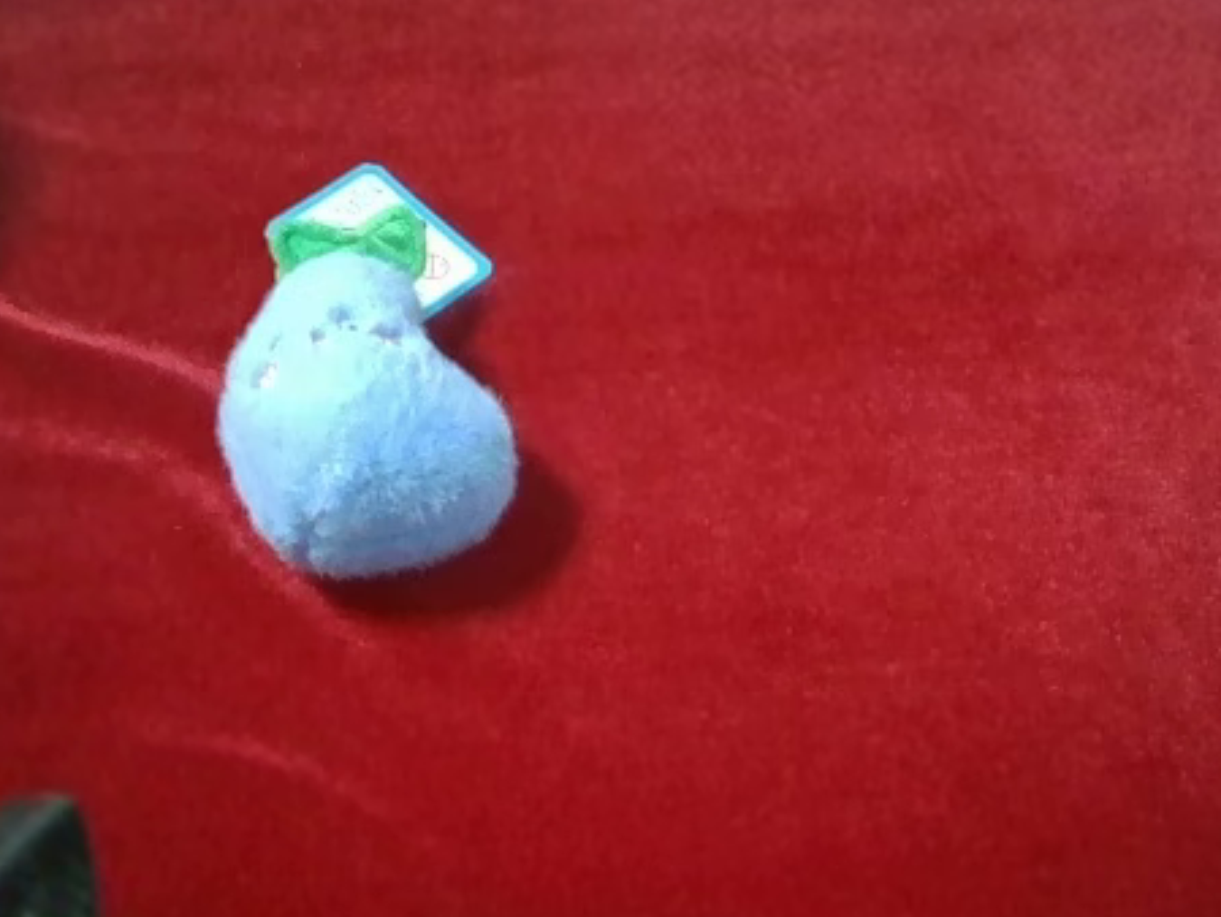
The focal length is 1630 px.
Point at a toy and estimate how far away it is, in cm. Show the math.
Pixel: (364, 435)
Edge pixels: (248, 511), (450, 359)
Apparent size = √((450 - 248)² + (511 - 359)²) = 253 px
True size ≈ 5.9 cm
Depth = focal length × true size / apparent size = 1630 × 5.9 / 253 = 38.0 cm
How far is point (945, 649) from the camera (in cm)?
38.6
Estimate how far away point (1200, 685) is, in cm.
37.8
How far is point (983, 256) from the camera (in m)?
0.47
